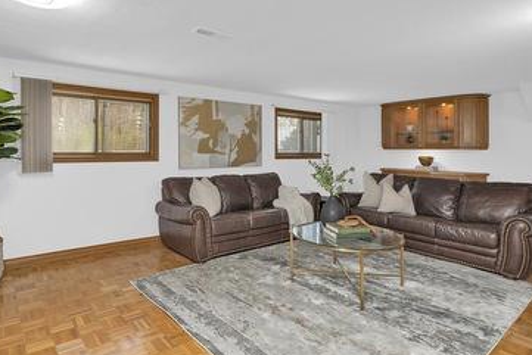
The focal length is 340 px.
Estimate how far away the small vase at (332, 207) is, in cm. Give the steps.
Edges: (332, 195), (332, 222)
Physical size ~ 29.1 cm
Size in pixels = 222 - 195 = 27 px
Distance from the camera = focal length * physical size / size in pixels = 340 * 29.1 / 27 = 366.4 cm
